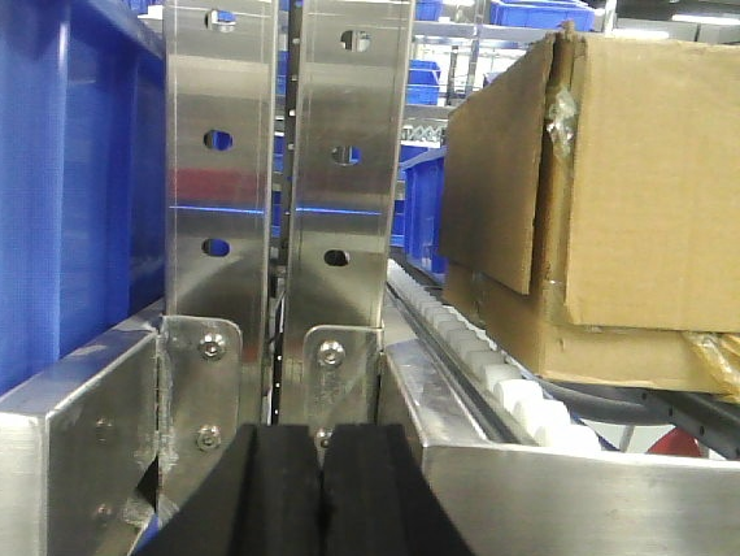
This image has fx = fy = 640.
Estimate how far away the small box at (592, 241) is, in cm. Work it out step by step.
True size ~ 18.4 cm
Edges: (583, 381), (607, 39)
Size in pixels = sqrt((607 - 583)**2 + (381 - 39)**2) = 343 px
Depth = focal length * true size / size in pixels = 640 * 18.4 / 343 = 34.3 cm
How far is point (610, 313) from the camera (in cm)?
35.0
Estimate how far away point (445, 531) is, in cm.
8.0
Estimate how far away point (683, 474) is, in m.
0.178
